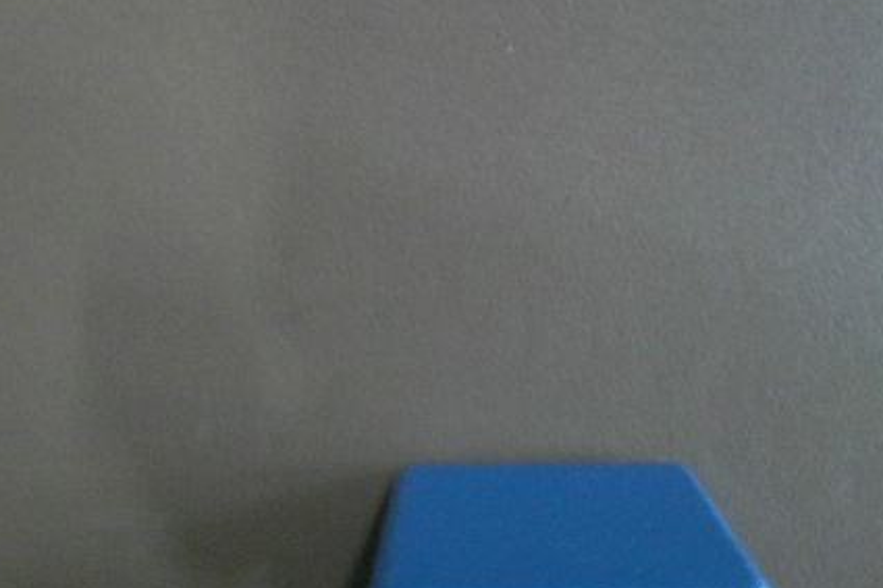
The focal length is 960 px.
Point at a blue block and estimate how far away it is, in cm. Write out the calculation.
Pixel: (510, 562)
Edges: (377, 564), (751, 564)
Size in pixels = 751 - 377 = 374 px
True size ~ 4.8 cm
Distance = focal length * true size / size in pixels = 960 * 4.8 / 374 = 12.3 cm
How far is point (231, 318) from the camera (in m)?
0.161
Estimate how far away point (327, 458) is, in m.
0.163
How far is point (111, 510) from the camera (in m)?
0.161
